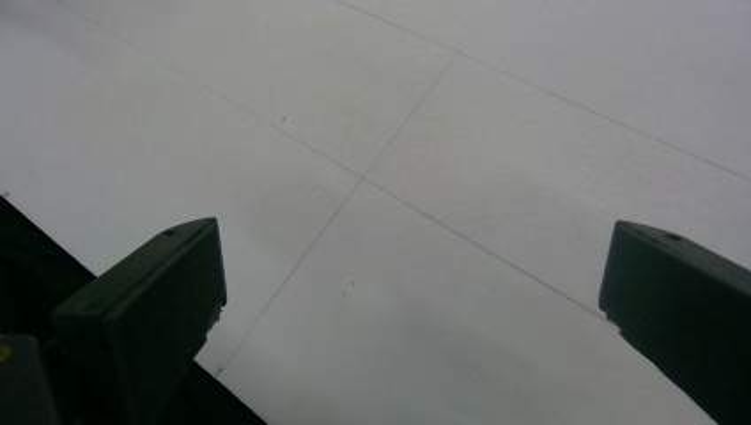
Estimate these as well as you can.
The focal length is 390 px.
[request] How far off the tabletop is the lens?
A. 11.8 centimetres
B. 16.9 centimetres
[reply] B
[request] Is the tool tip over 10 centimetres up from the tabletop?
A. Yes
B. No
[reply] B
